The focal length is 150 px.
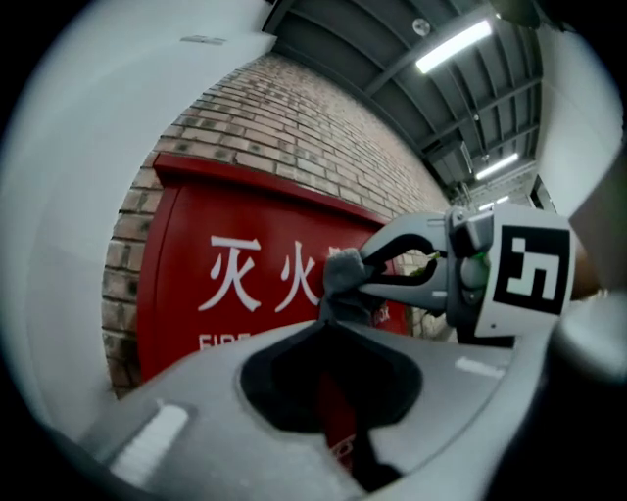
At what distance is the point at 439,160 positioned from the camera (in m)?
1.949

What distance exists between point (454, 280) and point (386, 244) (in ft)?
0.233

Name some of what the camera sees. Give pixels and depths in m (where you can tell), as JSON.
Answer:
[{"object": "red fire extinguisher box", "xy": [226, 293], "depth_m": 0.102}, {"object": "white wall", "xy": [78, 195]}]

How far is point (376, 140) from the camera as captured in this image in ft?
3.236

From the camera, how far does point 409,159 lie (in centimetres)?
146.9

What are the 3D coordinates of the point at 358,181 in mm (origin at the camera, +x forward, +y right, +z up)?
(617, 177, 304)

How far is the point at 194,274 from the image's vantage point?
0.093 m

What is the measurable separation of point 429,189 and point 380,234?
84.98 inches

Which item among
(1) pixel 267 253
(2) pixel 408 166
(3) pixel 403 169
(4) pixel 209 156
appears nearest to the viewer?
(1) pixel 267 253

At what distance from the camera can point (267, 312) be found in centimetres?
11.5

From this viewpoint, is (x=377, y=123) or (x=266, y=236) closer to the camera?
(x=266, y=236)

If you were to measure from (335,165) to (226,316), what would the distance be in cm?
62.4

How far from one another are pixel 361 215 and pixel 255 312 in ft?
0.594

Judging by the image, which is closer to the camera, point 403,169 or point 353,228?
point 353,228

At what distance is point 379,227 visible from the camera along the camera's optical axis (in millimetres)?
240

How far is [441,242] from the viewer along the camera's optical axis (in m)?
0.110

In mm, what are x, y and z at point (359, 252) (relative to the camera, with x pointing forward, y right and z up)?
(155, 43, -4)

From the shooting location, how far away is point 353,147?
2.305ft
